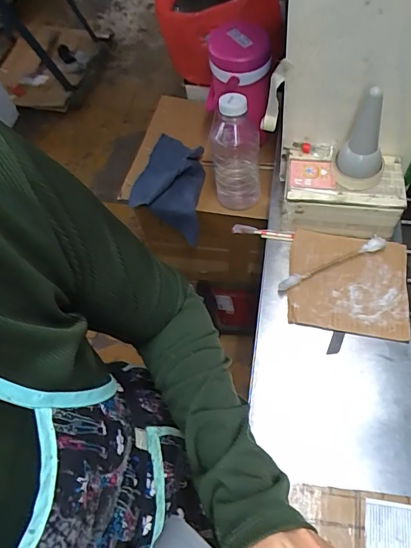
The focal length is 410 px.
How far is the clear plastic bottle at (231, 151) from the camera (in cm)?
77.5
